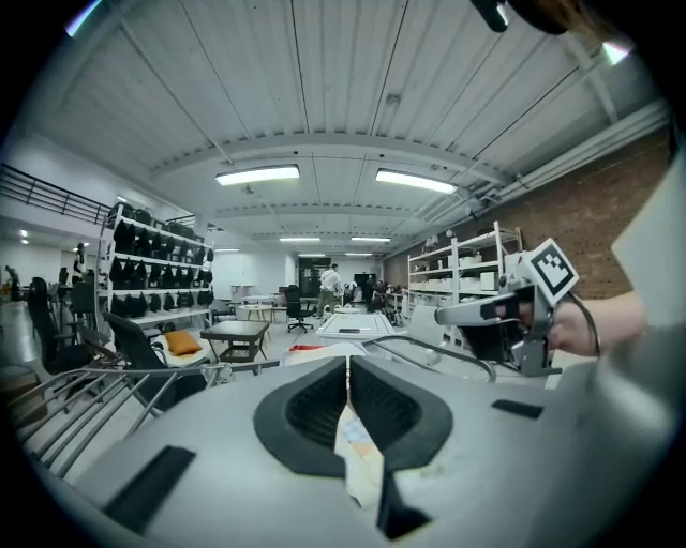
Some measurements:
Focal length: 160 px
**Question:** Pick the farther one: the point at x=471, y=243 or the point at x=223, y=336.
**Answer:** the point at x=471, y=243

**Question:** Let me know the depth of the point at x=358, y=318. [m]
**Answer:** 1.7 m

**Question:** The point at x=288, y=308 farther than the point at x=273, y=348 by? [m]
**Answer:** 1.2 m

